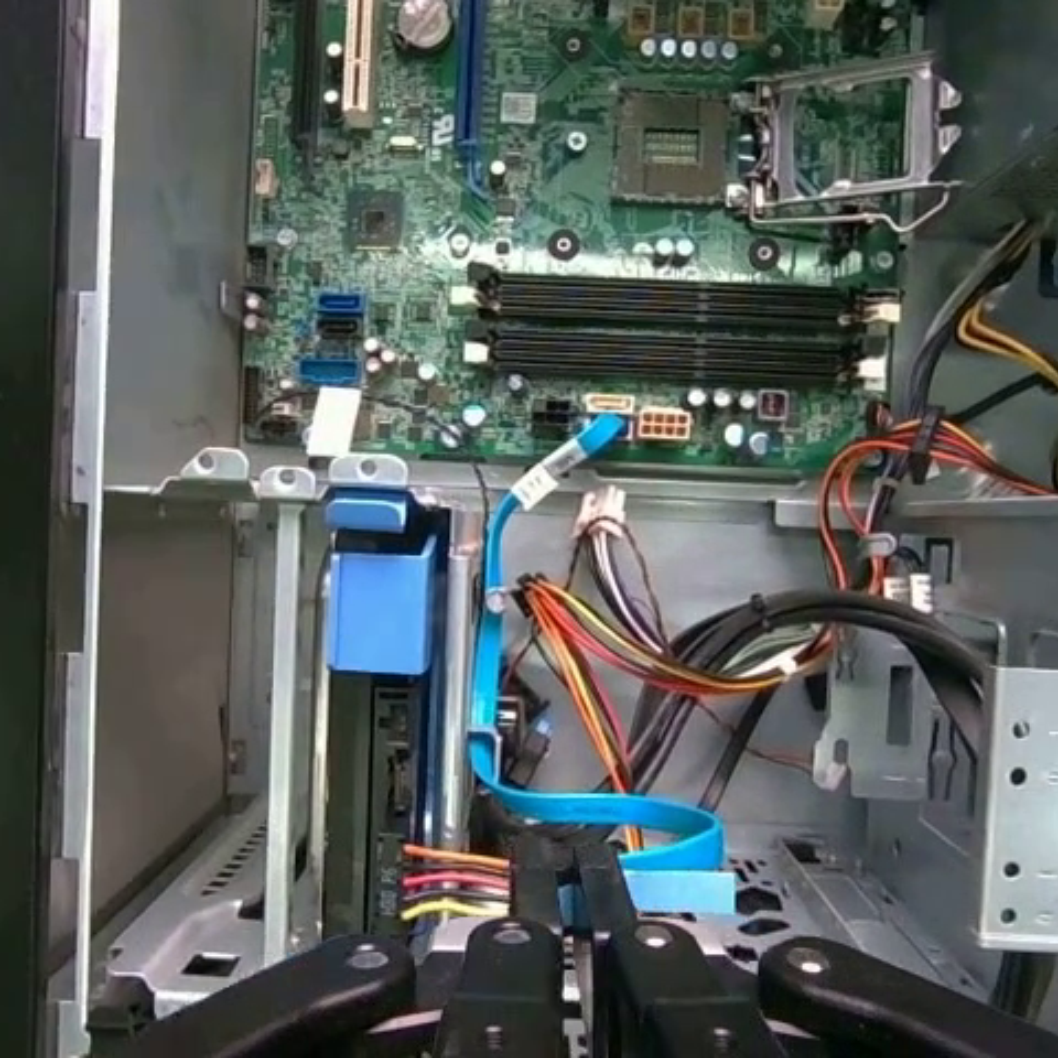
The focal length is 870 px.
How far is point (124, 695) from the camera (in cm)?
24.9
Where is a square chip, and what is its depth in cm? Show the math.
Position in the image: (671, 137)
Edge pixels: (614, 146), (727, 151)
Apparent size = sqrt((727 - 614)^2 + (151 - 146)^2) = 113 px
Real size: about 4.2 cm
Distance = focal length * real size / apparent size = 870 * 4.2 / 113 = 32.3 cm
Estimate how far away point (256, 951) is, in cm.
21.7
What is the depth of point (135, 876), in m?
0.25
